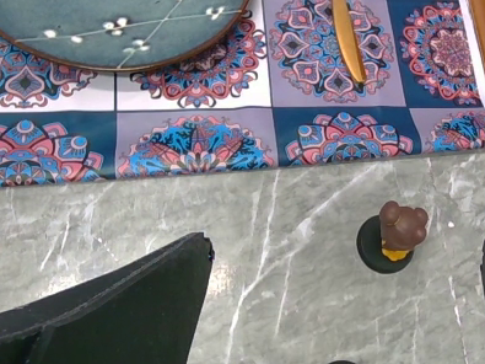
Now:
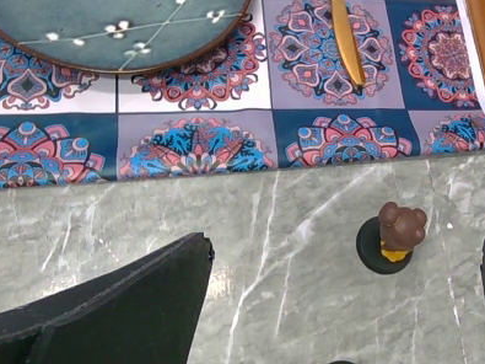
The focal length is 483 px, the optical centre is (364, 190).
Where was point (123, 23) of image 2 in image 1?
[121, 20]
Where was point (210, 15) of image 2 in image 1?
[209, 11]
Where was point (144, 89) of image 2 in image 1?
[143, 86]
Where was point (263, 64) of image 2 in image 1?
[263, 61]
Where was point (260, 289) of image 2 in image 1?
[260, 289]
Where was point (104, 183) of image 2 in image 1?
[103, 182]
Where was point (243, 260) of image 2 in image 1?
[243, 259]
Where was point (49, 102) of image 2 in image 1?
[47, 100]
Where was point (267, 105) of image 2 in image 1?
[266, 102]
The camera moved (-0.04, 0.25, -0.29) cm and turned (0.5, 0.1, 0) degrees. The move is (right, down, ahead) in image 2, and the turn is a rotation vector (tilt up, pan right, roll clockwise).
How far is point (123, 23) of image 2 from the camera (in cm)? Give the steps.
In image 1: (121, 20)
Lens distortion: small
Corrected for the turn = (121, 20) rotated by (-0.5, -0.1, 0) degrees = (121, 25)
Shift in x = 121 - 123 = -2 px, too small to triangulate
Estimated depth ≈ 37.1 cm
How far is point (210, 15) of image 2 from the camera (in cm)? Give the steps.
In image 1: (209, 11)
Lens distortion: small
Corrected for the turn = (209, 11) rotated by (-0.5, -0.1, 0) degrees = (209, 16)
Shift in x = 209 - 210 = -1 px, too small to triangulate
Estimated depth ≈ 38.6 cm
